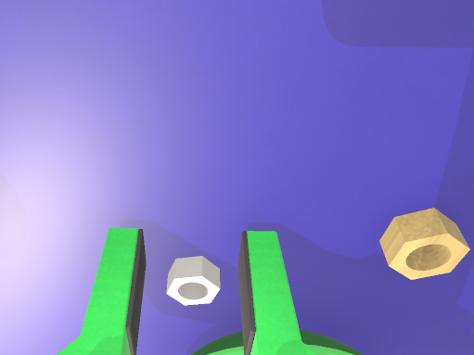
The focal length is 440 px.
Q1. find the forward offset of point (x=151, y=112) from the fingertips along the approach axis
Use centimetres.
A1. 0.6 cm.

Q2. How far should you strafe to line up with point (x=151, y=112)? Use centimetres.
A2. 1.1 cm to the left.

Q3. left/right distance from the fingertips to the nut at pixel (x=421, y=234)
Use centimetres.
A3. 6.5 cm to the right.

